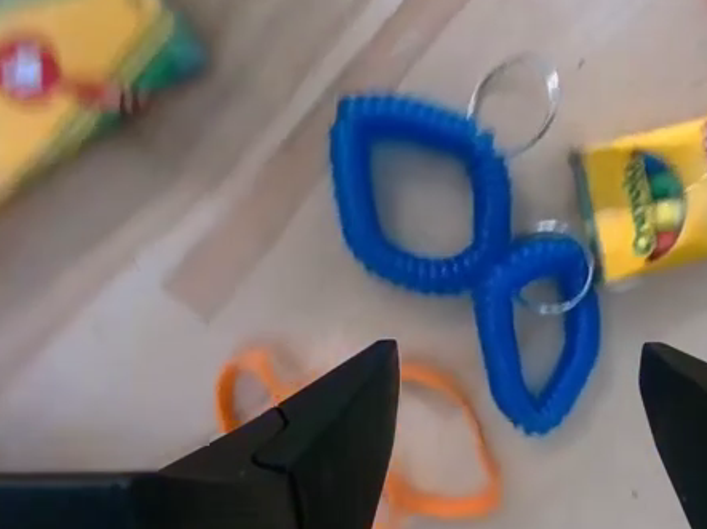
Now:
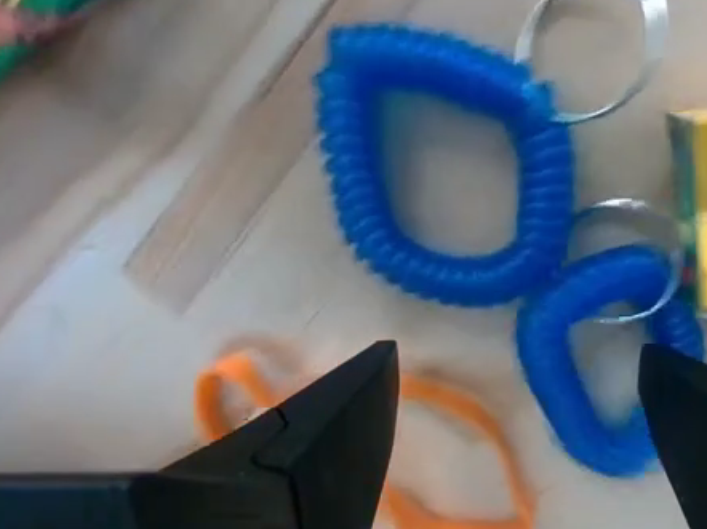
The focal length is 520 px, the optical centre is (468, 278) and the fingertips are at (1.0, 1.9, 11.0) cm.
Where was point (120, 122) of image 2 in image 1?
[176, 169]
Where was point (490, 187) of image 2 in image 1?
[452, 207]
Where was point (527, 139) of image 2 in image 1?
[476, 170]
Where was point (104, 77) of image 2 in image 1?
[168, 137]
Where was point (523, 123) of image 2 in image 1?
[473, 159]
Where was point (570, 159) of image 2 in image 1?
[507, 183]
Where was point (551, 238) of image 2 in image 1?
[497, 240]
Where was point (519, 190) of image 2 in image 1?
[473, 207]
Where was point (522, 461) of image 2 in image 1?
[488, 434]
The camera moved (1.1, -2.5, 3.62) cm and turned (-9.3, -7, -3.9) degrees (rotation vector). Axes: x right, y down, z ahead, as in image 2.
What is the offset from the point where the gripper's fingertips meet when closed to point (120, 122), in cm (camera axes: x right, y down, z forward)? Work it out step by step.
Same point in image 1: (176, 169)
Lens distortion: small
With the camera's turn undone = (176, 169) rotated by (9.3, 7, 3.9) degrees = (253, 69)
Parallax in x = 253 - 120 = 133 px
Pixels from centre = 253 - 468 = -215 px
Depth = (focal length * move right - pixels from centre * move ahead) / parallax = (520 * 1.1 - (-215) * 3.62) / 133 = (572 - (-778.3)) / 133 = 1350.3 / 133 = 10.2 cm
Right of the camera = (x - centre x) * depth / focal length = (120 - 468) * 10.2 / 520 = -6.8 cm
Down from the camera = (y - centre y) * depth / focal length = (122 - 278) * 10.2 / 520 = -3.1 cm
Offset = (right, down, depth) - fingertips = (-6.8, -3.1, 10.2) - (1.0, 1.9, 11.0) = (-7.8, -5.0, -0.8) cm
Between the fingers? no
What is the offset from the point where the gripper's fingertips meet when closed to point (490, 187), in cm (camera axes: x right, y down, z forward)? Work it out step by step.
Same point in image 1: (452, 207)
Lens distortion: small
With the camera's turn undone = (452, 207) rotated by (9.3, 7, 3.9) degrees = (524, 119)
Parallax in y = 119 - 187 = -68 px
Pixels from centre = 119 - 278 = -159 px
Depth = (focal length * move down - pixels from centre * move ahead) / parallax = (520 * (-2.5) - (-159) * 3.62) / (-68) = (-1300 - (-575.58)) / (-68) = -724.42 / (-68) = 10.7 cm
Right of the camera = (x - centre x) * depth / focal length = (490 - 468) * 10.7 / 520 = 0.5 cm
Down from the camera = (y - centre y) * depth / focal length = (187 - 278) * 10.7 / 520 = -1.9 cm
Offset = (right, down, depth) - fingertips = (0.5, -1.9, 10.7) - (1.0, 1.9, 11.0) = (-0.5, -3.8, -0.3) cm
Between the fingers? no
